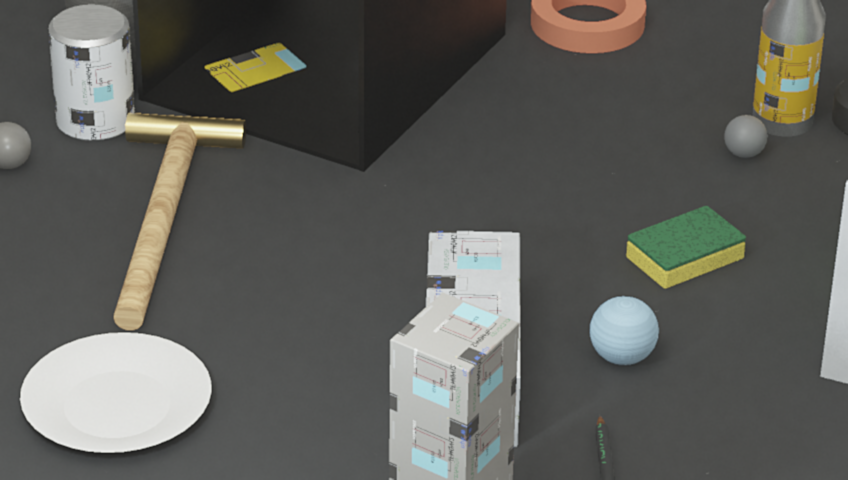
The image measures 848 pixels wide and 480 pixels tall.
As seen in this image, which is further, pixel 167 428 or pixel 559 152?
pixel 559 152

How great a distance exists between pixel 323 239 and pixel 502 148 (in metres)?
0.222

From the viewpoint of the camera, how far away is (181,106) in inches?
95.21

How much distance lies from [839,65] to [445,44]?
1.317 ft

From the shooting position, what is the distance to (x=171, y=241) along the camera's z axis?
7.369 feet

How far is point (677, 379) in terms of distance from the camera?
2095 mm

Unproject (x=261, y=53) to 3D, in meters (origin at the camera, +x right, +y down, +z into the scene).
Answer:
(-0.161, -0.185, 2.498)

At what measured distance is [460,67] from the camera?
2469 mm

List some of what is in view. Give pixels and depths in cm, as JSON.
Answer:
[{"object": "hammer", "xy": [166, 195], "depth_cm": 226.1}, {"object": "plate", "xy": [115, 392], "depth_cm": 206.5}]

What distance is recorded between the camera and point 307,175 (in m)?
2.335

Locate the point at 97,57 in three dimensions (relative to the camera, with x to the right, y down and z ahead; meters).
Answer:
(-0.300, -0.168, 2.320)

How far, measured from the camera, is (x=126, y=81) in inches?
92.86

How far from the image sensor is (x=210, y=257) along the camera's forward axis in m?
2.227

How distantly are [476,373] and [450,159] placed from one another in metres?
0.603

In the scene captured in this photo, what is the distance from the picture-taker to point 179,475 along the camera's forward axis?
198.8cm

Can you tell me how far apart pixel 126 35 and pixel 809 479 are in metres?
0.772

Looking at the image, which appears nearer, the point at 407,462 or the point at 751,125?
the point at 407,462

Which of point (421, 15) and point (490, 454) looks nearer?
point (490, 454)
